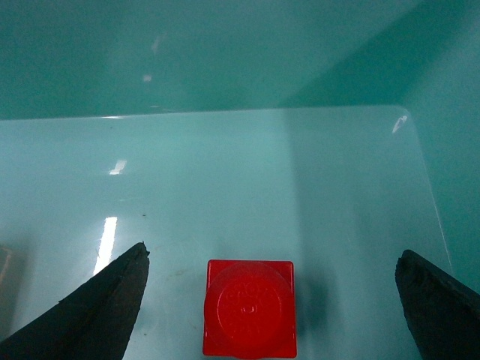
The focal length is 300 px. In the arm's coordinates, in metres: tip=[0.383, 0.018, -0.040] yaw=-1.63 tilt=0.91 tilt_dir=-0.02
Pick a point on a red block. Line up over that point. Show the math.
Red block: at (249, 307)
Spot straight below the gripper: (268, 264)
Gap right in the picture ≈ -0.008 m
Gap up in the picture ≈ -0.016 m
Picture right, in the arm's axes = (cos(yaw), sin(yaw)) = (cos(-1.63), sin(-1.63)) = (-0.059, -0.998)
Picture up, in the arm's axes = (-sin(yaw), cos(yaw)) = (0.998, -0.059)
Move = gap right * picture right + gap up * picture up = -0.008 * (-0.059, -0.998) + (-0.016) * (0.998, -0.059) = (-0.015, 0.009) m
Goal = tip + move = (0.383, 0.018) + (-0.015, 0.009) = (0.368, 0.027) m
Length of the move = sqrt((-0.015)^2 + 0.009^2) = 0.017 m
Already lined up (within 0.02 m)? 0.017 < 0.02, so yes
